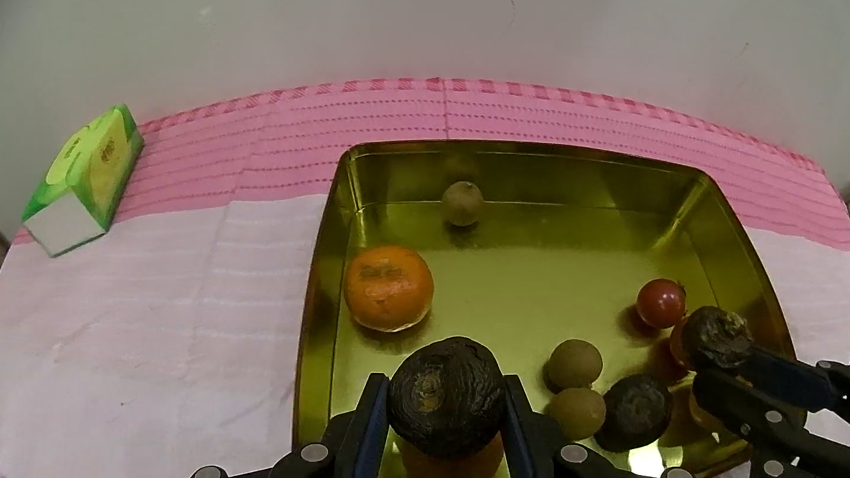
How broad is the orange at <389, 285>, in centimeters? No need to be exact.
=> 4
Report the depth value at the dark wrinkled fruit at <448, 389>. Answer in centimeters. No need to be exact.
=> 10
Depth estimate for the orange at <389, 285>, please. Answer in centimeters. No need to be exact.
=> 16
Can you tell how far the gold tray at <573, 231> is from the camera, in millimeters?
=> 218
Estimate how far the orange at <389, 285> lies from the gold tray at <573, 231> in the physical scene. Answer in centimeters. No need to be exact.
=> 13
